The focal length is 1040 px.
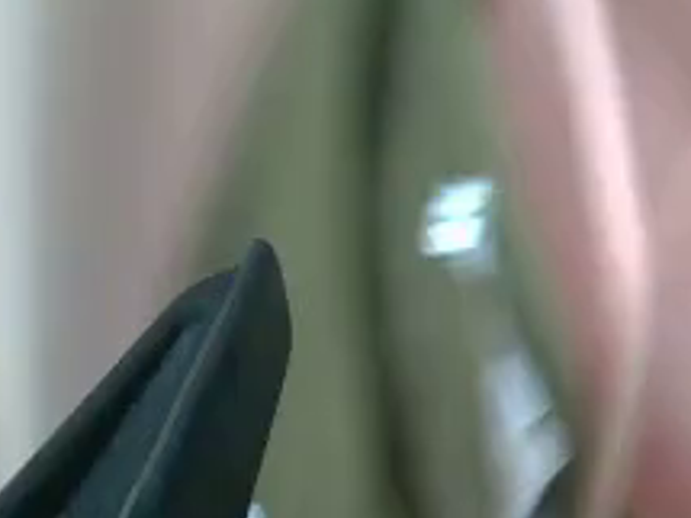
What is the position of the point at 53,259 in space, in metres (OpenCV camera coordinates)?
(-0.146, 0.002, 0.587)

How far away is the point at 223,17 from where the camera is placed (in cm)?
47.0

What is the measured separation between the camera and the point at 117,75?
0.509m

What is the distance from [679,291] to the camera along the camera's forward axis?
472 millimetres

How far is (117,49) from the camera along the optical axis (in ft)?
1.643

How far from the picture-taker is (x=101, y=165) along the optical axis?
543 millimetres

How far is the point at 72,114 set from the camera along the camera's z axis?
528 mm

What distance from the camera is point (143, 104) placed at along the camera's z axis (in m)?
0.514

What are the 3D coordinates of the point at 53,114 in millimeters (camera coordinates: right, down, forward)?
(-130, -65, 530)

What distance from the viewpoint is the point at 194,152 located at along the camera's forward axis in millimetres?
519

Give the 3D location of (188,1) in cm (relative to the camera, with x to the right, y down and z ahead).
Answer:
(-6.3, -10.7, 47.3)

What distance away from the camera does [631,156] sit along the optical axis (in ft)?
1.437
